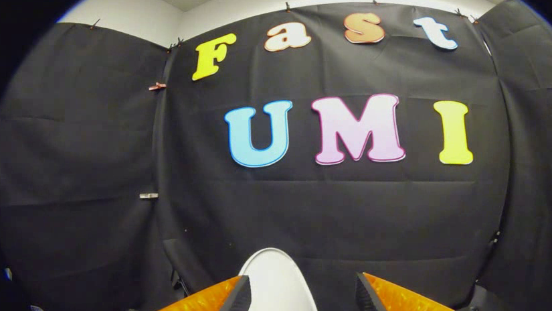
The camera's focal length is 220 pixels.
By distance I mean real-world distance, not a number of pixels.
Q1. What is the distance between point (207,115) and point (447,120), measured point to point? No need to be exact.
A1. Around 1.15 m, point to point.

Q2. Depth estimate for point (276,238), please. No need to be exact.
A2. About 0.94 m from the camera.

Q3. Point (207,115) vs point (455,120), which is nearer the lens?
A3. It's point (455,120).

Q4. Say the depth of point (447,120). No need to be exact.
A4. Approximately 0.70 m.

